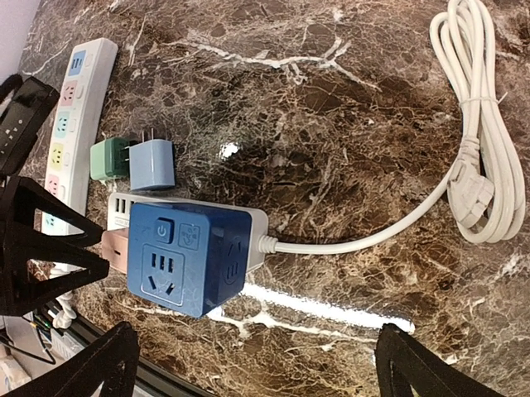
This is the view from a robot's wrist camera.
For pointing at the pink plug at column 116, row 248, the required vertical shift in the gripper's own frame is down.
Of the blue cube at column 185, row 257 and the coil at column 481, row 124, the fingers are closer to the blue cube.
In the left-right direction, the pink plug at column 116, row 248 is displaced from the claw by 103 millimeters to the left.
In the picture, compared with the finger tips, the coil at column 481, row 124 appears higher.
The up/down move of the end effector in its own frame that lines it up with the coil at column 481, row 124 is 71 millimeters up.
